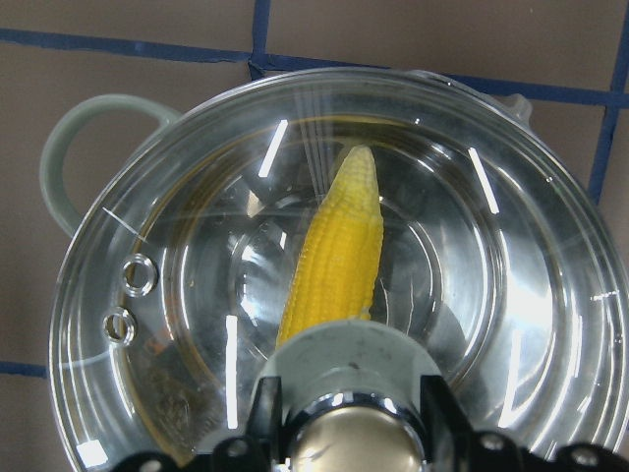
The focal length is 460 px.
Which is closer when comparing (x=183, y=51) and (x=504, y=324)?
(x=504, y=324)

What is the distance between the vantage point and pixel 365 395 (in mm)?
132

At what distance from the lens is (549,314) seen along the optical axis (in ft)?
0.705

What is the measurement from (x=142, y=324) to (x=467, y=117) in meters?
0.172

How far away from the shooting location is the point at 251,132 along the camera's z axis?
19.3 cm

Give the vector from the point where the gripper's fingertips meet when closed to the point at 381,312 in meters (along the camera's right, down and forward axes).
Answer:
(0.030, -0.009, 0.134)

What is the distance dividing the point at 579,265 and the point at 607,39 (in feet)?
0.628

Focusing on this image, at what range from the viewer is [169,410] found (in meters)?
0.228

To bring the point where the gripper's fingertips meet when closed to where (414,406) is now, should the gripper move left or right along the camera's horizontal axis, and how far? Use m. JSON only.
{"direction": "right", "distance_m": 0.018}

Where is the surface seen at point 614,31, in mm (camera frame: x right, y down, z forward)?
(196, -134, 298)

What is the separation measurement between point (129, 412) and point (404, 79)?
0.622ft

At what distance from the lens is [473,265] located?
0.268m

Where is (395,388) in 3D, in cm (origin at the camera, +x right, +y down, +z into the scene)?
(2.5, 4.7, 14.2)

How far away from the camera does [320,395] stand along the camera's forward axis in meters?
0.135

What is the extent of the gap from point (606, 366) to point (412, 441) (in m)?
0.118

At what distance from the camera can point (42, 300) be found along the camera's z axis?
33.4 centimetres

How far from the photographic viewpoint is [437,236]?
27.6 centimetres

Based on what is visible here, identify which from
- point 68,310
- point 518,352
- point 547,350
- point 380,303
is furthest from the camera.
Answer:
point 380,303

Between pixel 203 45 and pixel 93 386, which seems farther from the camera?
pixel 203 45

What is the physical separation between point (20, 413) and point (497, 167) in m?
0.383

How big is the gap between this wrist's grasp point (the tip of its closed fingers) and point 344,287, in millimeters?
81

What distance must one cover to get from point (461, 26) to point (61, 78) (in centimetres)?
26.7

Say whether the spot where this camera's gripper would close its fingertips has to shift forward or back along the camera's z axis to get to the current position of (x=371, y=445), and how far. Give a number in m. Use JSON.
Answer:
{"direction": "back", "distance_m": 0.032}

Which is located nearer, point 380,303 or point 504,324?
point 504,324

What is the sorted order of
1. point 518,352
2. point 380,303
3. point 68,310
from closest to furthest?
point 68,310, point 518,352, point 380,303

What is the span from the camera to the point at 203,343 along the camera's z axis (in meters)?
0.262

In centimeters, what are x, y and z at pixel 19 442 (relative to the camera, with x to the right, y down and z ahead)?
(-23.4, 16.3, 35.7)
